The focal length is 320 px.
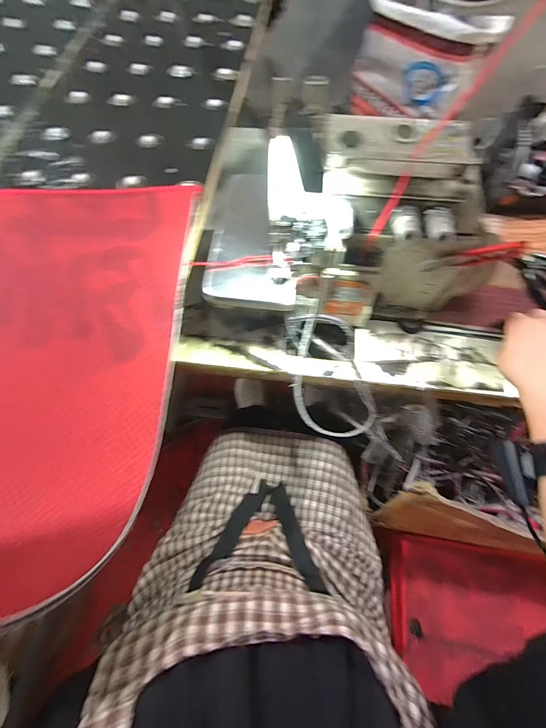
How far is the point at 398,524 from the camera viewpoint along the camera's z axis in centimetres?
60.2

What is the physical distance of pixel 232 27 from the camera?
0.648 meters

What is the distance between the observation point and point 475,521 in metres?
0.511

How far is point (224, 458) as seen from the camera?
1.958 ft

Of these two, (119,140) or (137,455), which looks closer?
(137,455)

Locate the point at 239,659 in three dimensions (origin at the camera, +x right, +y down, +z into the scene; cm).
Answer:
(-2.3, 20.1, 21.5)

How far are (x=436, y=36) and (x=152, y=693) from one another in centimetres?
142.2

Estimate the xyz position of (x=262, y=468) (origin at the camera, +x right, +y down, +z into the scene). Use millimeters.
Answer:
(-20, 203, 619)

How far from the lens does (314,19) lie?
53.17 inches

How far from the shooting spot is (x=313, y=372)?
0.469 m

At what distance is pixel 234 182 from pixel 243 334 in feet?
0.720

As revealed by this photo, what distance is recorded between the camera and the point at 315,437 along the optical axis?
617 millimetres

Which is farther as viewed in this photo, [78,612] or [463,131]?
[78,612]

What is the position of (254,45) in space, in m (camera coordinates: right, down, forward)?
(-0.038, -0.637, 0.635)

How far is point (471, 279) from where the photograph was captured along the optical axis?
0.428 meters

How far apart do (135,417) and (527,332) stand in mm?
476

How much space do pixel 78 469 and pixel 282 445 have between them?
1.244ft

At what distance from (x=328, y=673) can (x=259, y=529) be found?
12.46 inches

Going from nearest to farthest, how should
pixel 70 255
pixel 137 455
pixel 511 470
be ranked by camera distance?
pixel 137 455, pixel 511 470, pixel 70 255

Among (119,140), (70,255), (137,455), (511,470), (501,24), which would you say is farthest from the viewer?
(501,24)

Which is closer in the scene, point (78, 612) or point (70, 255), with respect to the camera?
point (70, 255)

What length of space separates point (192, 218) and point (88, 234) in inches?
5.56

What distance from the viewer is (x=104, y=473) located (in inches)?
12.61
